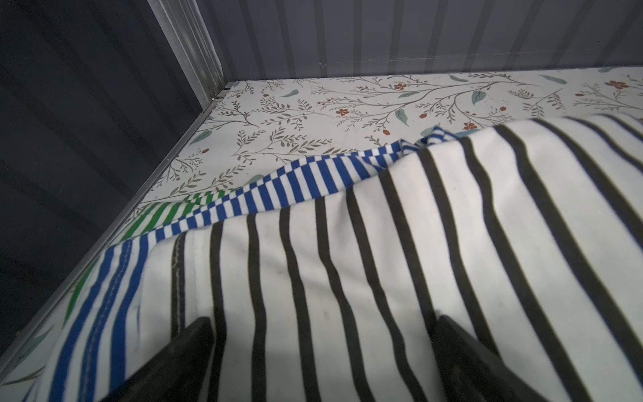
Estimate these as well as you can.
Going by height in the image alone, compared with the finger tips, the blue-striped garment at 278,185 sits higher.
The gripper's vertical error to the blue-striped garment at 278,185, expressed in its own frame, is 37 millimetres up.
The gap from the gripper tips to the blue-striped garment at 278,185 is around 72 millimetres.
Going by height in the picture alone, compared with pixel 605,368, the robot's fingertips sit higher.
